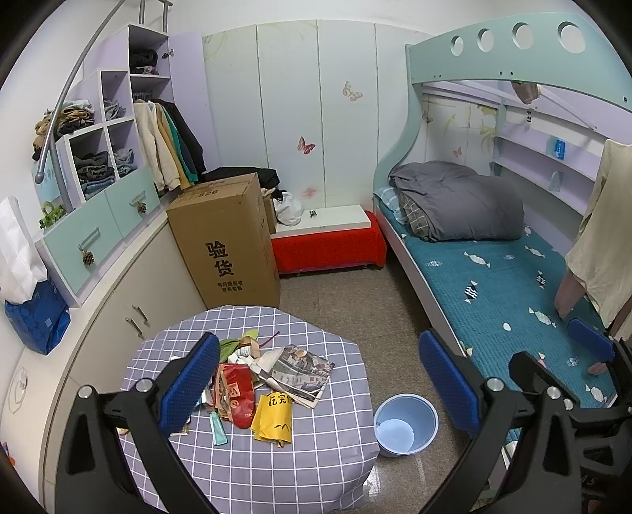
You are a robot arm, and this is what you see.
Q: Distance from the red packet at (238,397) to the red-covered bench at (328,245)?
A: 131.9 cm.
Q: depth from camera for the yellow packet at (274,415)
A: 34.4 cm.
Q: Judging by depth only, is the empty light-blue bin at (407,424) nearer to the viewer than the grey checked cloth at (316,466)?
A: No.
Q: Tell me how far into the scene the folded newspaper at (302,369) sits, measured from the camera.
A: 44.7 cm.
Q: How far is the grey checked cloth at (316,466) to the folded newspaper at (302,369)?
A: 19.7 cm.
